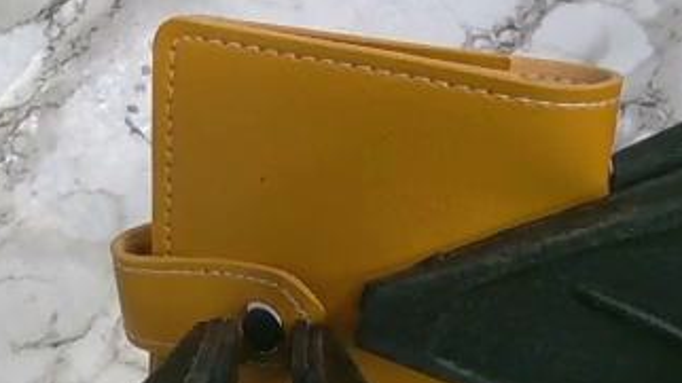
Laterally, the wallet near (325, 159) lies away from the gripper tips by 0.01 m right.
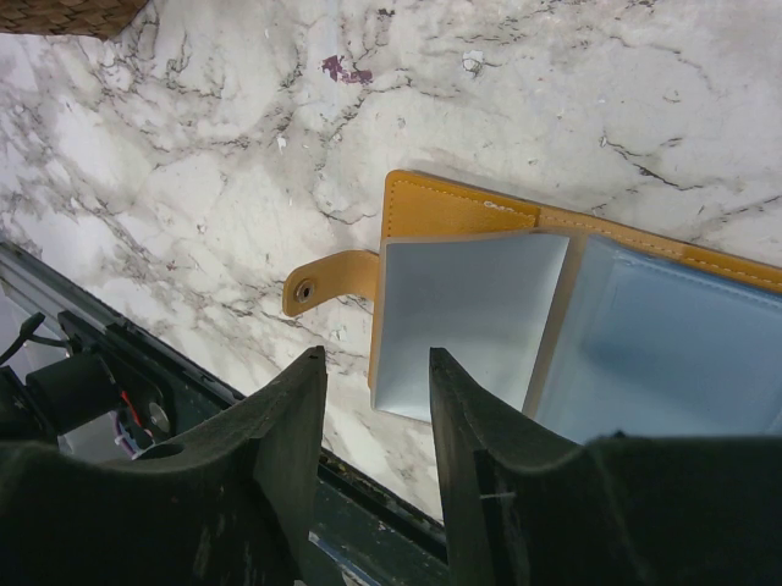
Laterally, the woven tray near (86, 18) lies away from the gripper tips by 0.16 m left.
